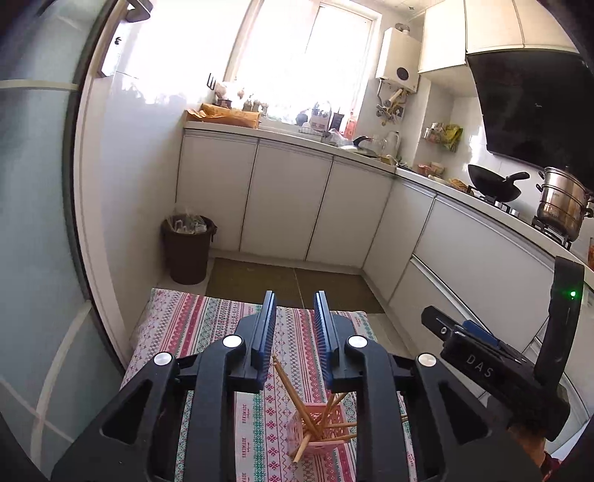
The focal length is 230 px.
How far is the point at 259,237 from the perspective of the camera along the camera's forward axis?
1294 mm

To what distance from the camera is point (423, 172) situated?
1.411 meters

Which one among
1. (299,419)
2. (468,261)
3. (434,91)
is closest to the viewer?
(299,419)

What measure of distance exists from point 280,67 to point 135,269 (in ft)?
5.612

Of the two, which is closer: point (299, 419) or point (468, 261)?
point (299, 419)

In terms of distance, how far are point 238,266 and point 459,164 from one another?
166.8 centimetres

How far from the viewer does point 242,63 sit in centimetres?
135.3

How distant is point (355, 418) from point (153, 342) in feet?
1.489

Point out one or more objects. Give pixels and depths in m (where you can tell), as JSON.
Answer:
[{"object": "small pink slotted basket", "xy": [322, 449]}, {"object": "dark waste bin", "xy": [187, 246], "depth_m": 0.959}, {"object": "wok", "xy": [493, 183]}, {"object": "patterned tablecloth", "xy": [193, 318], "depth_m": 0.493}, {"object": "steel pot", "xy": [562, 204]}]

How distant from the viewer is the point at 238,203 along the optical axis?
1182mm

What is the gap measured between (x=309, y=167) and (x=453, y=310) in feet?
3.163

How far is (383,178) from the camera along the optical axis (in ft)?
4.035

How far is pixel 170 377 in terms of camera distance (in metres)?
0.058

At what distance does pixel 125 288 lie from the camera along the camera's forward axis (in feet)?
2.057

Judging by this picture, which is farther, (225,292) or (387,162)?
(387,162)

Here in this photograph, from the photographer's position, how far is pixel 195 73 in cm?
82.4

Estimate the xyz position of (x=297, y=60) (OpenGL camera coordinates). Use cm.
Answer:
(0.4, 145.0, -139.8)

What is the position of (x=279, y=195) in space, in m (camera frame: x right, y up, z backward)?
(-0.092, 0.248, -1.197)
